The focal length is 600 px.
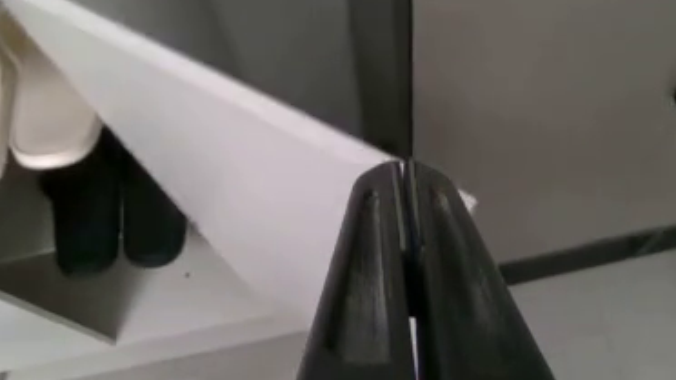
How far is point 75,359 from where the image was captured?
1.062m

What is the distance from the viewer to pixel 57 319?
0.801 metres

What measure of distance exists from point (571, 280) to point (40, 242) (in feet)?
2.783

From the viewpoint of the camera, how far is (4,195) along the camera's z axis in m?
0.820

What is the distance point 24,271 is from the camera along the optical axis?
2.599 ft

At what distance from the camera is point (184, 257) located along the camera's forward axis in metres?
0.986

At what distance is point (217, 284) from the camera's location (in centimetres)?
96.4

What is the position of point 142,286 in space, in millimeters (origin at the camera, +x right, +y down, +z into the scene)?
(-321, 159, 987)

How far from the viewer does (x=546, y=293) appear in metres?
1.039

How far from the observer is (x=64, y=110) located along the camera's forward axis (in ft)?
1.796

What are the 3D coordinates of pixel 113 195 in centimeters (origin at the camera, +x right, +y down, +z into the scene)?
(-28.9, 0.7, 77.7)

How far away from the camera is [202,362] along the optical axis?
1053mm

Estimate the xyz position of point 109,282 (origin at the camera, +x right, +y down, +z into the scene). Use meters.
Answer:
(-0.376, 0.153, 0.990)
